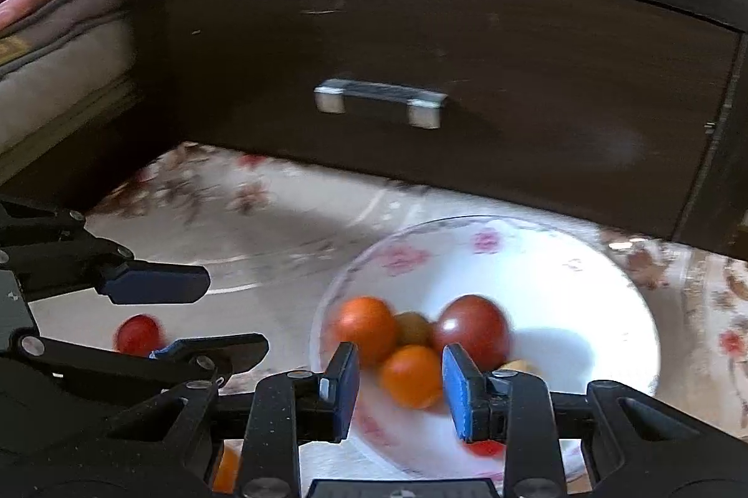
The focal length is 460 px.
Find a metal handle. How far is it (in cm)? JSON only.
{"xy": [341, 96], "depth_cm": 31.6}
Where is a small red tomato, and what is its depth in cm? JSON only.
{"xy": [141, 335], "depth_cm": 24.6}
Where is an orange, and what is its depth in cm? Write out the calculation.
Location: (411, 375)
Endpoints: (411, 345), (411, 408)
Size in pixels = 408 − 345 = 63 px
Physical size ≈ 3.2 cm
Distance from the camera = focal length × physical size / size in pixels = 460 × 3.2 / 63 = 23.4 cm
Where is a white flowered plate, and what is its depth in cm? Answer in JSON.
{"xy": [581, 321], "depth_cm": 26.0}
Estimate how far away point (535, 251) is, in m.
0.29
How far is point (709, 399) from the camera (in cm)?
22.1
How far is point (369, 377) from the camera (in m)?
0.24
